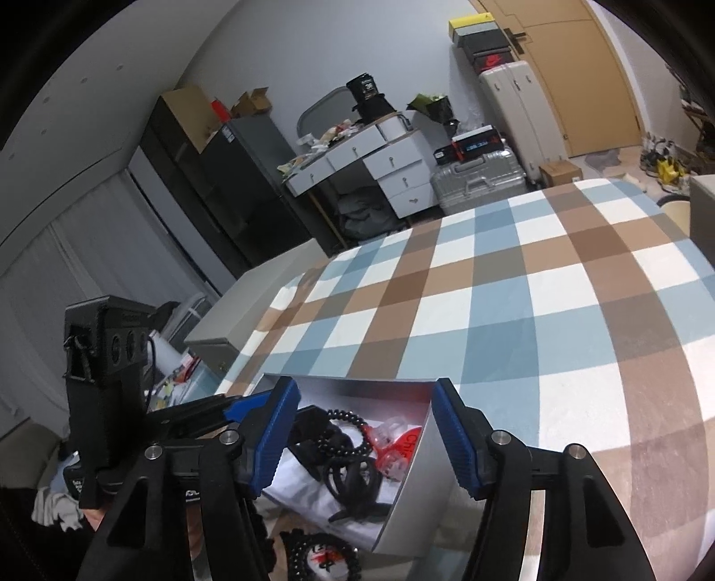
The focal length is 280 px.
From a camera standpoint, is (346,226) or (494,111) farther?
(346,226)

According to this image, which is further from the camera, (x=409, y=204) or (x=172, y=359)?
(x=409, y=204)

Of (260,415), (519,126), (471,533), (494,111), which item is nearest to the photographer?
(260,415)

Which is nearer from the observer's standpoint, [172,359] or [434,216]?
[172,359]

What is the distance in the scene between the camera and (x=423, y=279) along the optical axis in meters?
0.350

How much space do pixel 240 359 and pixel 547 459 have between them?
1.646 ft

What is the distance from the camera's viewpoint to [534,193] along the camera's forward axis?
1.192ft

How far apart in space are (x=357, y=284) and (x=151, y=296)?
10.776 ft

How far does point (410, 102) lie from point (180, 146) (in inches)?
80.03

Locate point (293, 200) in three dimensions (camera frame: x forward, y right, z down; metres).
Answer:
(1.906, -0.537, -0.828)

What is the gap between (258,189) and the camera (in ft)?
6.065

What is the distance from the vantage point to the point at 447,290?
1.005ft

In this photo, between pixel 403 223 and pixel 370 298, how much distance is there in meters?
1.529

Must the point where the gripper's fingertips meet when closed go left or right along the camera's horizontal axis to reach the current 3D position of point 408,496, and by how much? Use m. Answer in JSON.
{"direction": "right", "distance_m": 0.019}

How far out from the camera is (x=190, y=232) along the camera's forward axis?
249.4cm

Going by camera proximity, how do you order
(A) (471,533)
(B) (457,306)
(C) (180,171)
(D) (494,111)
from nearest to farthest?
(A) (471,533)
(B) (457,306)
(D) (494,111)
(C) (180,171)

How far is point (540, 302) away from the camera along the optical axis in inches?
8.39

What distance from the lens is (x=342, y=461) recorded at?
0.152m

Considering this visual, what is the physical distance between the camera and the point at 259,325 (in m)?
0.533

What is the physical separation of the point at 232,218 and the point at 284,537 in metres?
2.563

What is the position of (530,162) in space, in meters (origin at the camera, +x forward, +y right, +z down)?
(1.109, 0.873, -0.786)

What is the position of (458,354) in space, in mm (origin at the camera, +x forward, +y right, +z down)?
(228, 81, 38)

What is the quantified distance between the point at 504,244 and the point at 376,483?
30.2 centimetres

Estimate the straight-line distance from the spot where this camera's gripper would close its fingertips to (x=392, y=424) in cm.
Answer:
9.3

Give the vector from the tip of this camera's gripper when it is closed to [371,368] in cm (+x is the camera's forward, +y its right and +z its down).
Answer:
(14.7, 0.5, 2.2)

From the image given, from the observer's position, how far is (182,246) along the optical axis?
104.95 inches

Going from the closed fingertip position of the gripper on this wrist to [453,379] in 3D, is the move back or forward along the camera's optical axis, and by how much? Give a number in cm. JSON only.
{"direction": "forward", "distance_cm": 8.2}
